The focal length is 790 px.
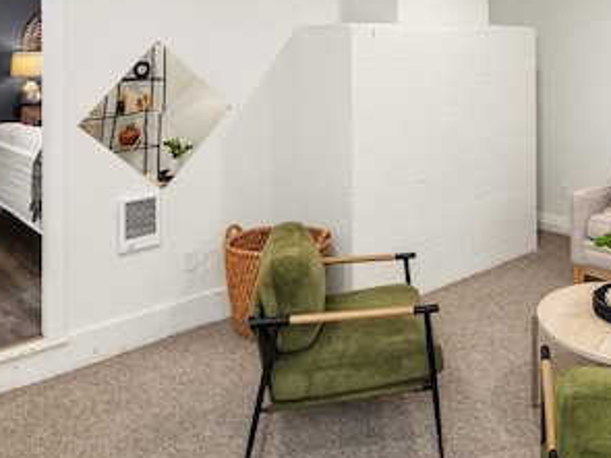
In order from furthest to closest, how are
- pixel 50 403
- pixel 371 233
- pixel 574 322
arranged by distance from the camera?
pixel 371 233, pixel 50 403, pixel 574 322

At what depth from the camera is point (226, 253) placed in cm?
448

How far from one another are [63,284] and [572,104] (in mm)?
3908

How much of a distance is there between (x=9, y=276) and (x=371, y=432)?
83.3 inches

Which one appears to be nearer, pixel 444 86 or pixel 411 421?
pixel 411 421

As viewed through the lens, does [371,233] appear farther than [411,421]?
Yes

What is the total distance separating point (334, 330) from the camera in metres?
3.06

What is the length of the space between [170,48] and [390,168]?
1.37 metres

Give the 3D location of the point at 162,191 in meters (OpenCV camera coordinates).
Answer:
(-0.75, -0.19, 4.50)

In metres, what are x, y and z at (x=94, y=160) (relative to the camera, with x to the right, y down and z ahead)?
(-1.03, -0.33, 4.21)

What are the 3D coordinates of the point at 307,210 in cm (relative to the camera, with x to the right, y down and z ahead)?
(3, -11, 491)

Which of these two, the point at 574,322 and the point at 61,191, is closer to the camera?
the point at 574,322

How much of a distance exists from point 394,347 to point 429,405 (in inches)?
23.1

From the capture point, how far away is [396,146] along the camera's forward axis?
478 cm

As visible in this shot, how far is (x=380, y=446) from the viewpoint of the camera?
309cm

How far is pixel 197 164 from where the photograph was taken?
4643 mm

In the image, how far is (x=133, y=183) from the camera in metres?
4.38

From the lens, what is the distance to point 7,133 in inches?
161

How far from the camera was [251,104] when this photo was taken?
4800mm

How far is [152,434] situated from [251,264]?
1.23m

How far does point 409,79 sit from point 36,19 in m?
2.02

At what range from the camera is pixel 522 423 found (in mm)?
3156

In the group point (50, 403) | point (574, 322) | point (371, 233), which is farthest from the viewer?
point (371, 233)
